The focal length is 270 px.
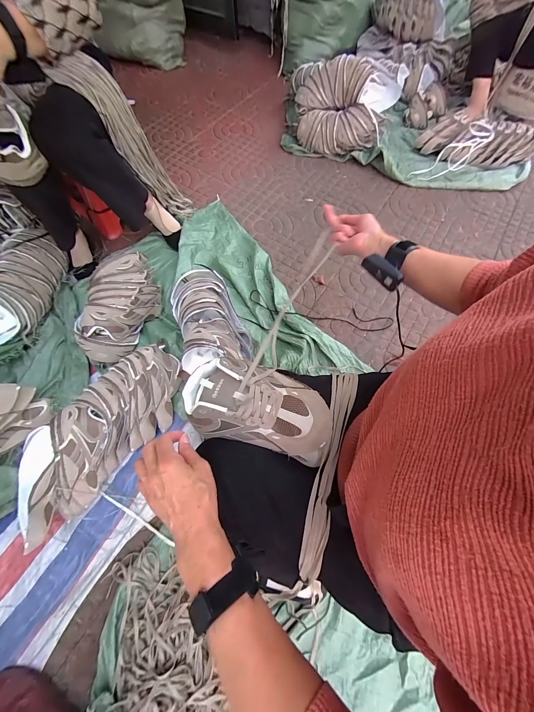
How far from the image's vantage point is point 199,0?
1.34m

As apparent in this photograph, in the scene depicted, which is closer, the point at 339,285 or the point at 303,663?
the point at 303,663

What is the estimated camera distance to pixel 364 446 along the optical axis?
29.3cm

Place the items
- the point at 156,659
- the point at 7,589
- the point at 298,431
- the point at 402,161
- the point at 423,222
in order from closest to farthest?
the point at 298,431 < the point at 156,659 < the point at 7,589 < the point at 423,222 < the point at 402,161

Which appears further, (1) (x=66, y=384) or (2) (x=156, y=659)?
(1) (x=66, y=384)

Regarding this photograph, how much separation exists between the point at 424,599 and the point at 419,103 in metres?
1.87

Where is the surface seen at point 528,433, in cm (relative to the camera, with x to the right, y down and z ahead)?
(14.5, 4.3, 14.9)

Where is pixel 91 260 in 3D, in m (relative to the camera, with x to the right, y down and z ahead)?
(-0.611, -0.332, 0.941)

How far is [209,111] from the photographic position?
53.42 inches

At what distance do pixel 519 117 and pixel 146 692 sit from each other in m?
2.50

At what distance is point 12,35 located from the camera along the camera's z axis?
1.411ft

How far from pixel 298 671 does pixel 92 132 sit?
3.256ft

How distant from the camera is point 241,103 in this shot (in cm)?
145.7

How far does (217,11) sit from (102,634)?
2.54m

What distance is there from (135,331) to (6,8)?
2.019ft

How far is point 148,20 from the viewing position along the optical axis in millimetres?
1279

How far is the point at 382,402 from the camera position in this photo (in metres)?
0.32

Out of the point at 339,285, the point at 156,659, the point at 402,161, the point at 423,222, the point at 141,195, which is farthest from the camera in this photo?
the point at 402,161

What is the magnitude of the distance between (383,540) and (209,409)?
0.28 metres

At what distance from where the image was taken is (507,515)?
0.456 ft

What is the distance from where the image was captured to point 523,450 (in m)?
0.15

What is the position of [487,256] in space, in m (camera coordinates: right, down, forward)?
(0.878, -0.395, 1.076)

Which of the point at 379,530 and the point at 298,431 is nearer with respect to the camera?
the point at 379,530
